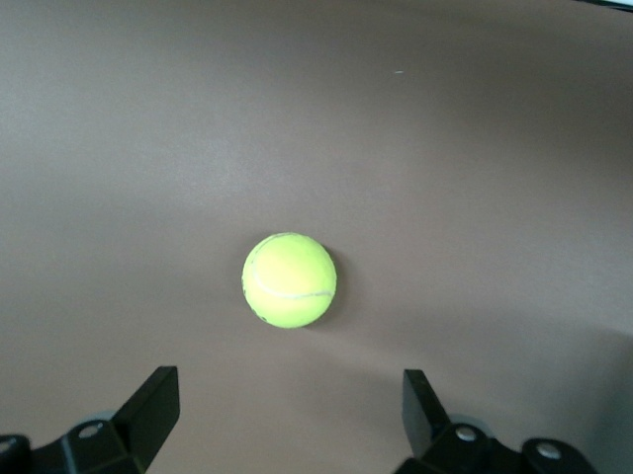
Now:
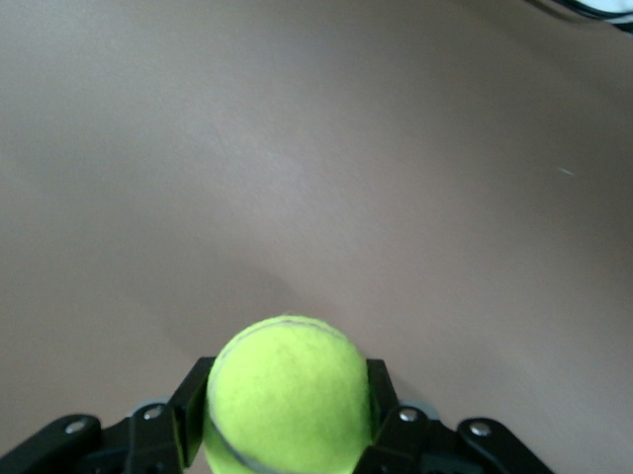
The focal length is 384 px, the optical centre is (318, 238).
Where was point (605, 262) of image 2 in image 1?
[440, 119]
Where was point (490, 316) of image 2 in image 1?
[379, 185]
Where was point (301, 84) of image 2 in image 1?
[199, 85]
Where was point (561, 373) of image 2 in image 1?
[438, 202]
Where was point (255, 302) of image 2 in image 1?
[228, 240]
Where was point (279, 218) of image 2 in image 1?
[221, 180]
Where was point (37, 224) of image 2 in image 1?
[67, 252]
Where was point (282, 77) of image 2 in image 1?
[185, 86]
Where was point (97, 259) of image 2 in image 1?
[116, 257]
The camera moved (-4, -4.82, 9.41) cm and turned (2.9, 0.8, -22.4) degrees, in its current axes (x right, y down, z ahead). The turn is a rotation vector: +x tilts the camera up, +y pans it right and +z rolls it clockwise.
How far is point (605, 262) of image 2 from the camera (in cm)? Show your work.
Match in image 1: (440, 119)
Lens distortion: small
With the camera's turn undone = (440, 119) rotated by (-2.9, -0.8, 22.4) degrees = (465, 193)
Disparity in x = 465 - 605 = -140 px
Pixels from centre = 465 - 318 = 147 px
Depth = (focal length * move right - pixels from centre * move ahead) / disparity = (384 * (-4) - 147 * 9.41) / (-140) = (-1536 - 1383.27) / (-140) = -2919.27 / (-140) = 20.9 cm
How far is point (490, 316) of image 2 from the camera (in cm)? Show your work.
Match in image 1: (379, 185)
Lens distortion: small
With the camera's turn undone = (379, 185) rotated by (-2.9, -0.8, 22.4) degrees = (385, 230)
Disparity in x = 385 - 490 = -105 px
Pixels from centre = 385 - 318 = 67 px
Depth = (focal length * move right - pixels from centre * move ahead) / disparity = (384 * (-4) - 67 * 9.41) / (-105) = (-1536 - 630.47) / (-105) = -2166.47 / (-105) = 20.6 cm
